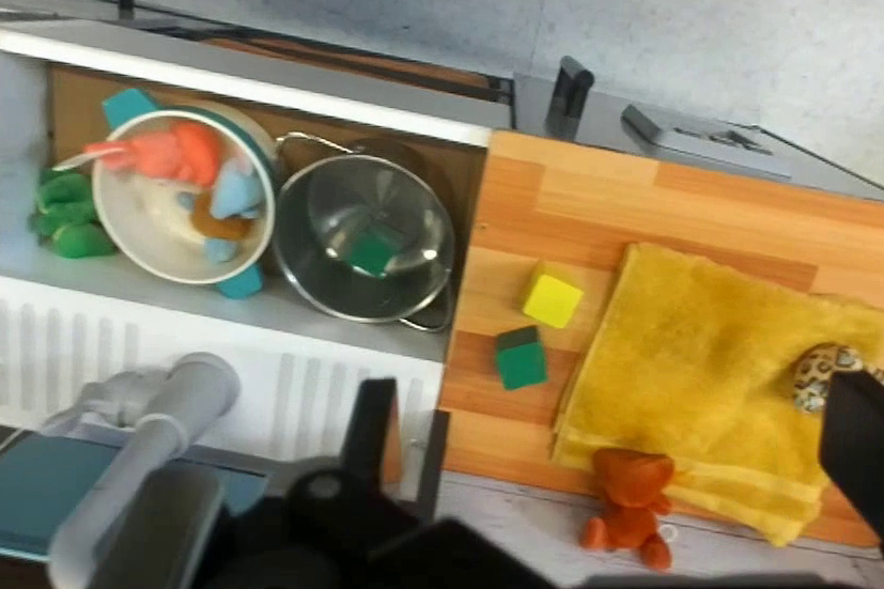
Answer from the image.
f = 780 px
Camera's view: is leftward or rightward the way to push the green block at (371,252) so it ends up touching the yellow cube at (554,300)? Rightward.
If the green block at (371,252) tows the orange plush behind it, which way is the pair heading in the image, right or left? Left.
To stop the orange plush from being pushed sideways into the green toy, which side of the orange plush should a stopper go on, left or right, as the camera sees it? Left.
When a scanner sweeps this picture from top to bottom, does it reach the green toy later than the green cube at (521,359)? No.
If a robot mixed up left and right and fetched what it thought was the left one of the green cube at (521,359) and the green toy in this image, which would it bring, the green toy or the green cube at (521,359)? The green cube.
